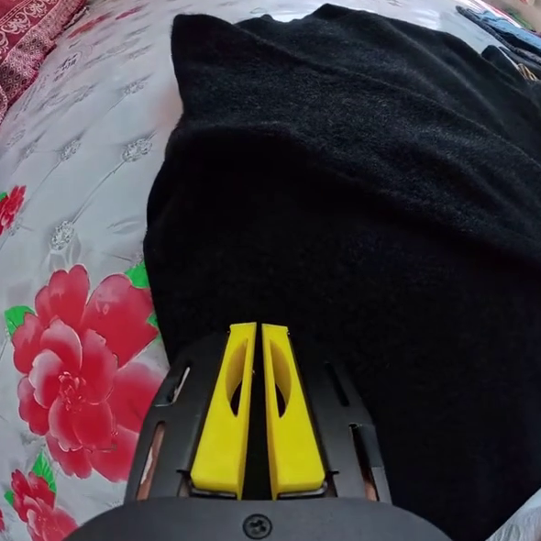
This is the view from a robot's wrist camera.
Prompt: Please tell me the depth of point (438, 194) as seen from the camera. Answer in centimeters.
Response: 18.1 cm or so.

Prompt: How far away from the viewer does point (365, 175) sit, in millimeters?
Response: That's 186 mm.

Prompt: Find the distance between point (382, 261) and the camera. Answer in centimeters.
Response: It's roughly 17.3 cm from the lens.

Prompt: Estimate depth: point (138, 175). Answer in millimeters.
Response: The depth is 239 mm.

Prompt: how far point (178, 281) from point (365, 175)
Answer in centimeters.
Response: Around 16.0 cm.

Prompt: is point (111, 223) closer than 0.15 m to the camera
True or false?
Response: False.

